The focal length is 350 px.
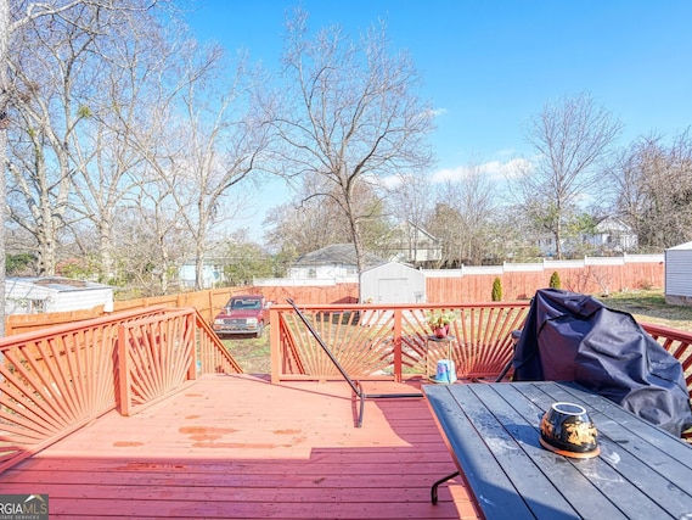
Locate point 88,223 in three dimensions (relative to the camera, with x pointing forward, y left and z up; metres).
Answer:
(13.48, 9.51, 1.35)

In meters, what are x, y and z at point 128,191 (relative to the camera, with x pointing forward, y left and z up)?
(13.88, 8.30, 2.61)

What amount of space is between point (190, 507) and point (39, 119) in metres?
12.3

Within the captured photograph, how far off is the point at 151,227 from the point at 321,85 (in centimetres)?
878

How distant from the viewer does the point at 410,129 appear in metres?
13.8

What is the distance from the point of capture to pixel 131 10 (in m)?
5.55

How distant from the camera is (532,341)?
255 cm

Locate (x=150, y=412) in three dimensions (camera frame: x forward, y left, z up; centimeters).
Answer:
(321, 173, -135)

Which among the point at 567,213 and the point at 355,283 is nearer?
the point at 355,283

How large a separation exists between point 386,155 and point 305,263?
9441mm

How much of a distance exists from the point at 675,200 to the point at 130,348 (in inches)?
1002

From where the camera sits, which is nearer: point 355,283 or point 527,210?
point 355,283

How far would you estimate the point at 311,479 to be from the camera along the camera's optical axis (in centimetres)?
215

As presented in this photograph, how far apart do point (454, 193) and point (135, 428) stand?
81.4 ft

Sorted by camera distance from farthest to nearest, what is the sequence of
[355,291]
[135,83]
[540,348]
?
1. [355,291]
2. [135,83]
3. [540,348]

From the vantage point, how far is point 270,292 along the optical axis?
51.9 feet

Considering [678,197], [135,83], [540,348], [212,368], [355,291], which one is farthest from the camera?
[678,197]

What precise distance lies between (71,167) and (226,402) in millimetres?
13433

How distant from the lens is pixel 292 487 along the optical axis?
208 centimetres

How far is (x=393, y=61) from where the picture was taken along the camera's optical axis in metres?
13.1

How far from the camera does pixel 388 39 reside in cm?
1272

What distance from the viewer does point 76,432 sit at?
111 inches
